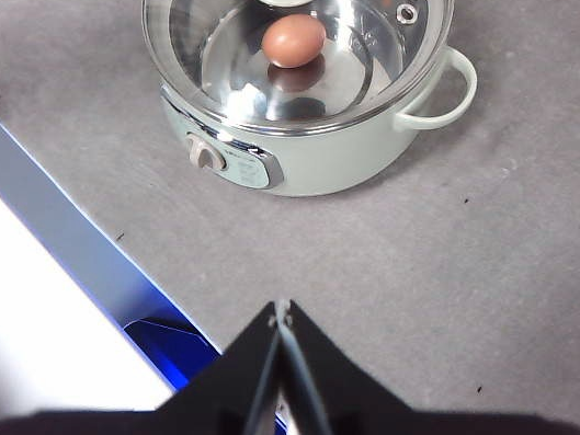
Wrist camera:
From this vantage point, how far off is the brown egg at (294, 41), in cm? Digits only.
43
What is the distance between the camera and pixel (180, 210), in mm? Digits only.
481
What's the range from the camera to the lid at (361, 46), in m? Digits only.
0.47
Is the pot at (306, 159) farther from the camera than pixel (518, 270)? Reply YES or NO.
NO
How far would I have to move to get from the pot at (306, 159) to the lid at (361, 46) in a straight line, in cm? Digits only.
16
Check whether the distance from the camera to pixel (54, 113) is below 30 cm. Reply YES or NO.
NO
